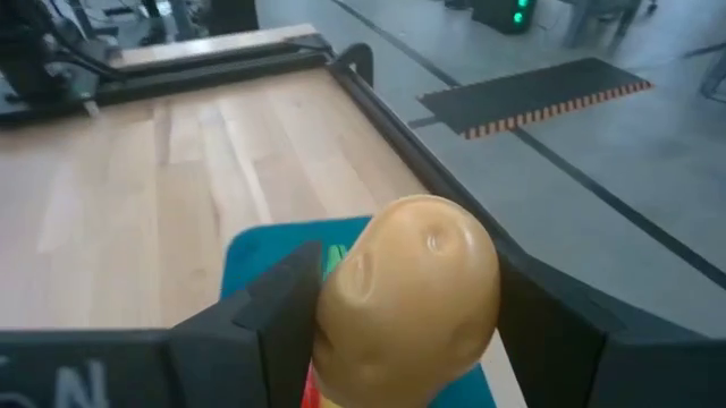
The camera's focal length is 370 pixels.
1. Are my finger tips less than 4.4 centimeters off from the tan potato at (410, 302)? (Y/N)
Y
